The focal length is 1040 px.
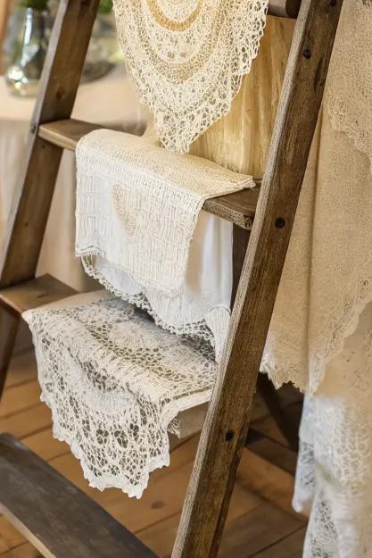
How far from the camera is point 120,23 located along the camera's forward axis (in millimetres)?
1567

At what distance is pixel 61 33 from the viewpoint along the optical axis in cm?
168

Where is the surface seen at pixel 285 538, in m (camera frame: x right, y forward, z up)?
(0.19, 2.07, -0.49)

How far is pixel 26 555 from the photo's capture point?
6.62 ft

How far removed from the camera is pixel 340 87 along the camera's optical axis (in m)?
1.43

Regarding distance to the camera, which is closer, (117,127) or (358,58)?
(358,58)

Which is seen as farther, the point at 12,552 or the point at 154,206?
the point at 12,552

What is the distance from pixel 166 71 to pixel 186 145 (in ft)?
0.38

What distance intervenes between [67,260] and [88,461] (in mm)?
877

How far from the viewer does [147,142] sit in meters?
1.63

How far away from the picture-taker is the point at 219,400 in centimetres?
140

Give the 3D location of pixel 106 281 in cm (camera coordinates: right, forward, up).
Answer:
(-13, 179, 0)

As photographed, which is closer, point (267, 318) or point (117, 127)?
point (267, 318)

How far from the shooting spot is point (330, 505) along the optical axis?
1729 mm

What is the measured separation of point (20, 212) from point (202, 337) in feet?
1.22

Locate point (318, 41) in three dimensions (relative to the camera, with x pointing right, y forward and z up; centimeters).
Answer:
(17, 130, 30)

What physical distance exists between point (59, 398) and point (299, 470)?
481 mm

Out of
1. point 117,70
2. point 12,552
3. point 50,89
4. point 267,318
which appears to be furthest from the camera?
point 117,70

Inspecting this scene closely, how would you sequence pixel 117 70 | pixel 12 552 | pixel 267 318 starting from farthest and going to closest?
pixel 117 70 → pixel 12 552 → pixel 267 318

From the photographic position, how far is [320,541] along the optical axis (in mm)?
1792

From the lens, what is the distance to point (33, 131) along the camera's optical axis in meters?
1.73

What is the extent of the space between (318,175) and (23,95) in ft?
3.91

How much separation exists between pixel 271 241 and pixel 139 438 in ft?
1.19
